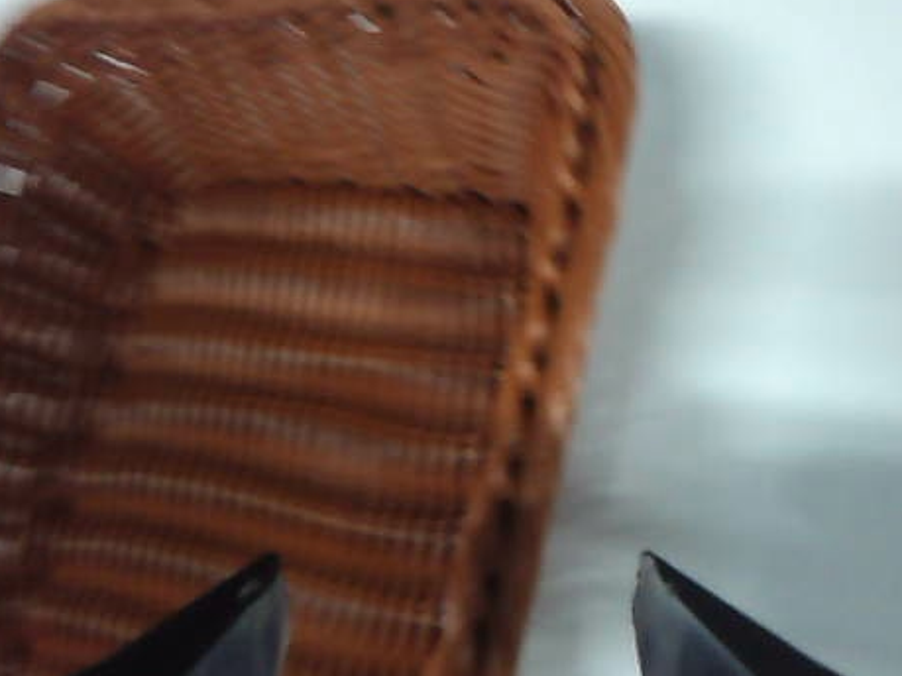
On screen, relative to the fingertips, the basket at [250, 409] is higher.
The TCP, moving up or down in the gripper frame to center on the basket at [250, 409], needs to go 0.022 meters down.
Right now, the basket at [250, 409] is 0.152 meters from the gripper tips.
